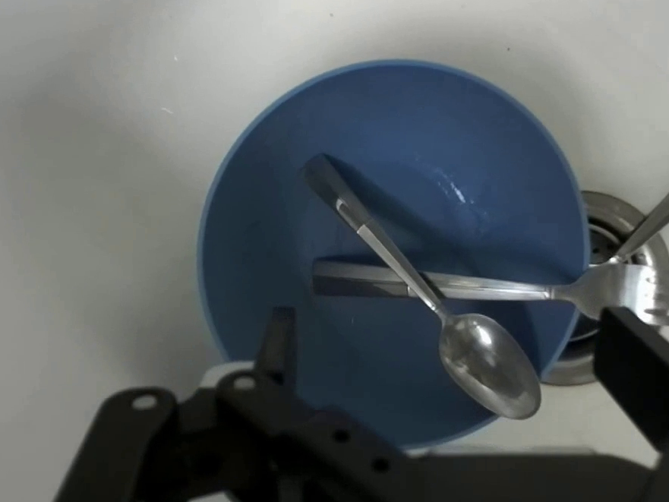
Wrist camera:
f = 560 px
- Calculate the distance from the surface at column 87, row 485 to the spoon near column 489, row 364.
- 7.4 inches
- Work out how far the drain near column 613, row 209 is from the camera's viewpoint.
- 11.9 inches
- Farther one, the spoon near column 489, row 364 or the blue bowl near column 399, row 128?
- The blue bowl
- Can you see whether the surface at column 87, row 485 or the fork near column 442, row 282 is farther from the camera?
- The fork near column 442, row 282
- the depth at the surface at column 287, row 14?
- 11.2 inches
